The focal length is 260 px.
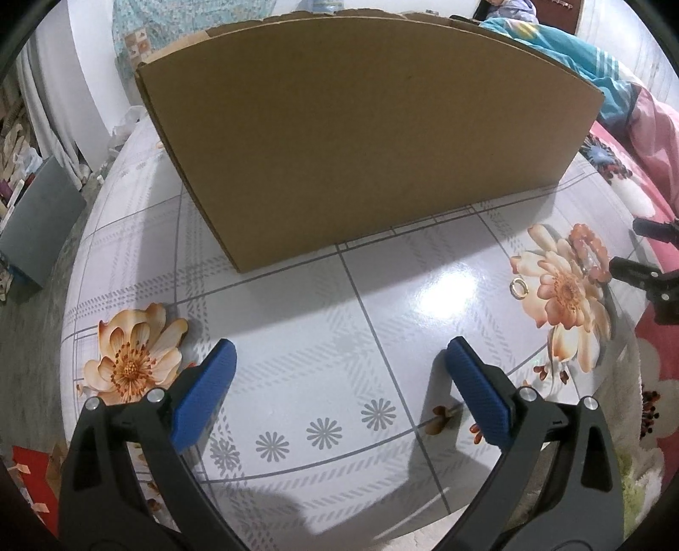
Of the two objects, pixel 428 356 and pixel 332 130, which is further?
pixel 428 356

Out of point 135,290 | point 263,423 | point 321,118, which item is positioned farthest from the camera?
point 135,290

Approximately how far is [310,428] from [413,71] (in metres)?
0.142

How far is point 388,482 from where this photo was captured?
0.273 ft

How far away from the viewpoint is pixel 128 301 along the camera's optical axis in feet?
0.406

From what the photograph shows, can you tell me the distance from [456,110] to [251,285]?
128mm

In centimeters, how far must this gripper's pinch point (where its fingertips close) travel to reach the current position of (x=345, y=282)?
2.9

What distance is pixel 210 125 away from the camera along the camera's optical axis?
0.203 ft

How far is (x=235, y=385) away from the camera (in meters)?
0.106

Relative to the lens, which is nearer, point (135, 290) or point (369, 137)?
point (369, 137)

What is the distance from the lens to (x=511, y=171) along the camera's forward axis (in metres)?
0.138

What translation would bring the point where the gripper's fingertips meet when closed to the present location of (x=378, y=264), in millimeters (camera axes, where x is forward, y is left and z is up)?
(8, -20, 38)

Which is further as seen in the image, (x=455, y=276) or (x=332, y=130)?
(x=455, y=276)

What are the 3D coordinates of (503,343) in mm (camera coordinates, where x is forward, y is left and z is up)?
(114, -85, -38)

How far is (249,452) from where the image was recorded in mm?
89

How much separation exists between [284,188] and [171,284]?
0.317 feet

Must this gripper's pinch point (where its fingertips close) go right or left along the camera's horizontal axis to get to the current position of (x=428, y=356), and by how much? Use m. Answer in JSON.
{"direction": "right", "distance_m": 0.041}

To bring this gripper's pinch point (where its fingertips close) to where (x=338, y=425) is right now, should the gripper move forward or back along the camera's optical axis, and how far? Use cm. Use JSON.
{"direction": "back", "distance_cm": 3.3}

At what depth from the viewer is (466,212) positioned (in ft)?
0.517

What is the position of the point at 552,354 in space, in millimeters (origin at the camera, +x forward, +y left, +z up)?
(107, -121, -49)

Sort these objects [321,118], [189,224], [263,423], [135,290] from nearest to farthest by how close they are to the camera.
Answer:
[321,118], [263,423], [135,290], [189,224]

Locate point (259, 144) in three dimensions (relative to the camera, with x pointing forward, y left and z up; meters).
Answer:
(0.074, 0.026, 0.040)

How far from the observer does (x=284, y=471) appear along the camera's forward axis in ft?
0.282

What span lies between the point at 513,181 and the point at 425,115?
116mm

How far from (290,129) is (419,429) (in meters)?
0.127

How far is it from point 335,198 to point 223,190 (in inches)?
1.87

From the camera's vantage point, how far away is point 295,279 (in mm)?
134
